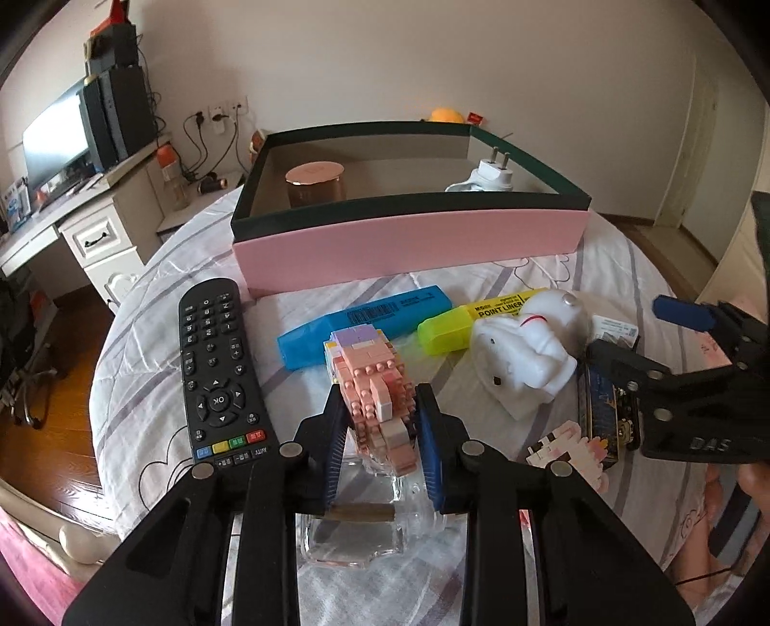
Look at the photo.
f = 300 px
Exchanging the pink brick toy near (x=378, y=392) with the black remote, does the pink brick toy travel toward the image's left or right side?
Left.
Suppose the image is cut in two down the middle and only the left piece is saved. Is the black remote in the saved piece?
Yes.
